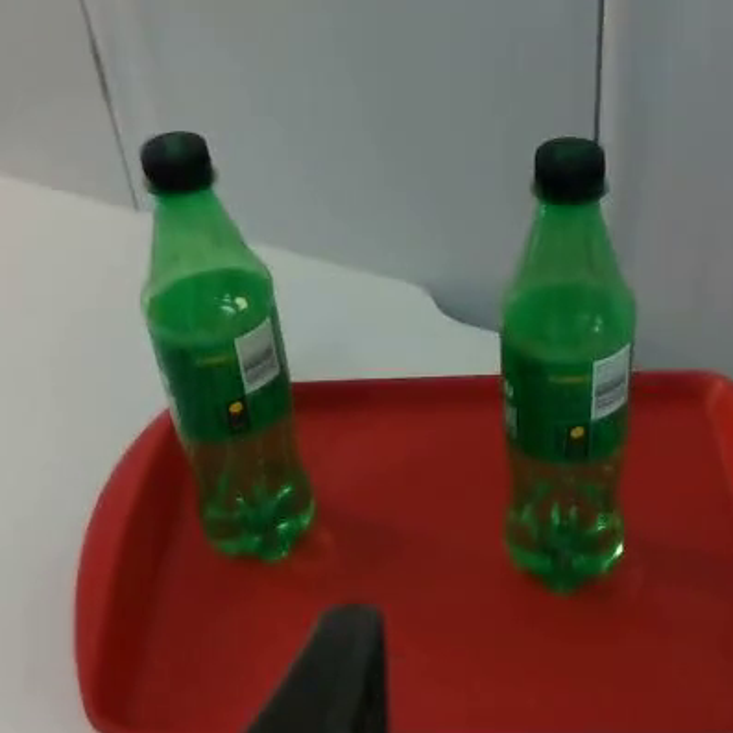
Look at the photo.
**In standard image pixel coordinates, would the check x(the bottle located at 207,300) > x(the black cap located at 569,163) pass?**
no

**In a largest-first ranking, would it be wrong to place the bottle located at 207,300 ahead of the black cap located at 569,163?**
no

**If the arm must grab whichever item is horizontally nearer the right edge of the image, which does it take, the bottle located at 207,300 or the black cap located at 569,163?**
the black cap

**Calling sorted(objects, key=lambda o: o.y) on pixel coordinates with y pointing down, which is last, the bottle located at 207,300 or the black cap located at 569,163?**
the bottle

